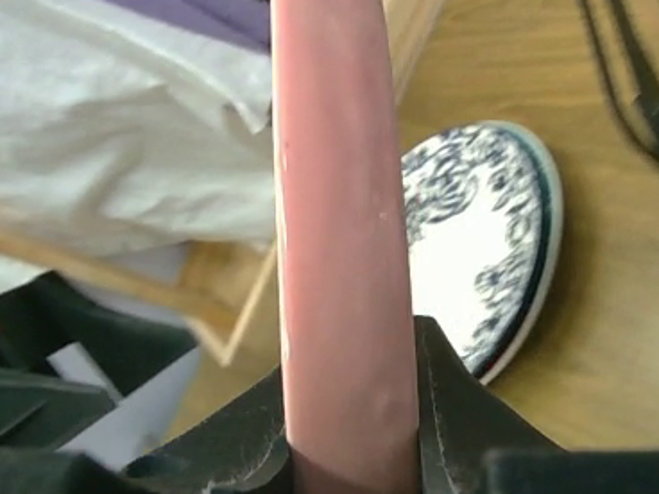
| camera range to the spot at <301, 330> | 8.0 cm |
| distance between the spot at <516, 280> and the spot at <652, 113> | 18.5 cm |
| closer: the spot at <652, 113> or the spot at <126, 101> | the spot at <652, 113> |
